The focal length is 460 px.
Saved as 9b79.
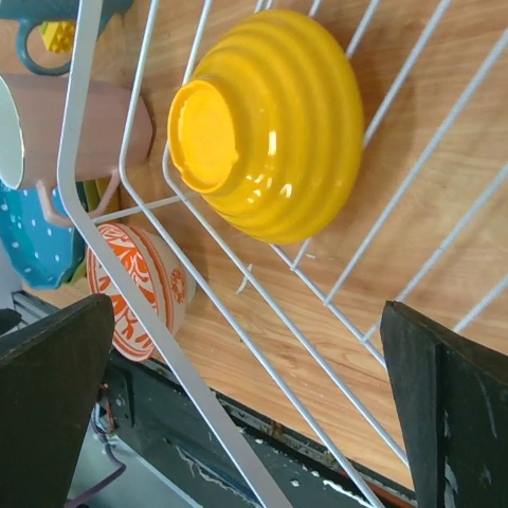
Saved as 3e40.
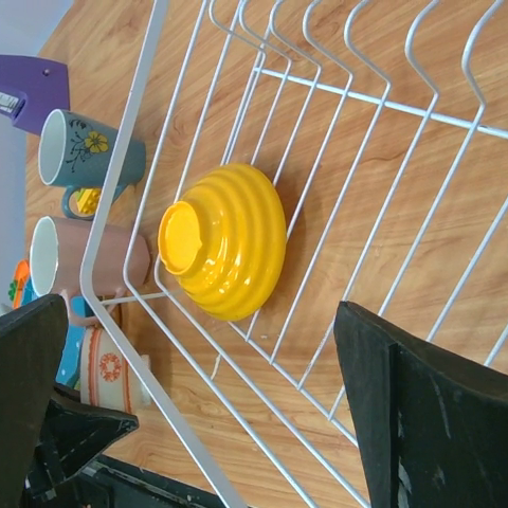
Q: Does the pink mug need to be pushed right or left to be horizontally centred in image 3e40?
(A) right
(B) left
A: A
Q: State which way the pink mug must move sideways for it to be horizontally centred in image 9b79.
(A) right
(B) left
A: A
